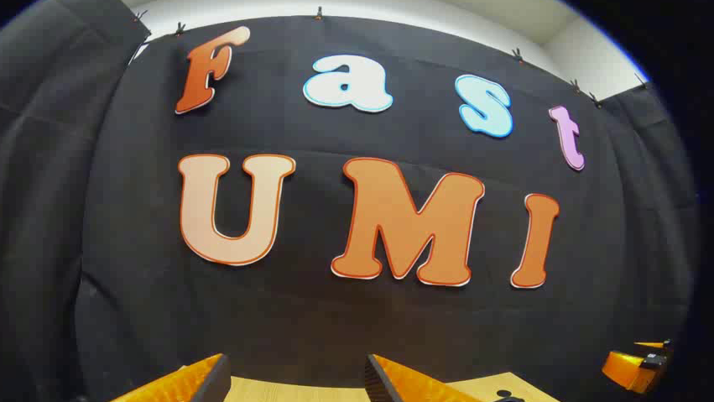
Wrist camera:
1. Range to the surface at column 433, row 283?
61.3 centimetres
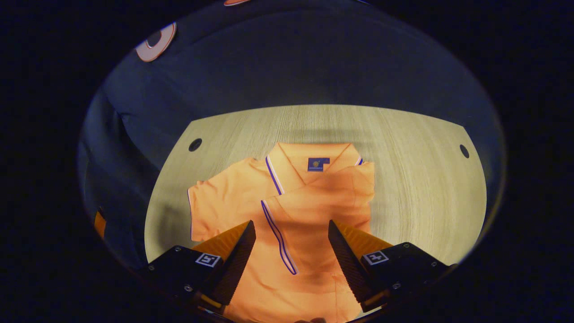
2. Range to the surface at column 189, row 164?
32.6 centimetres
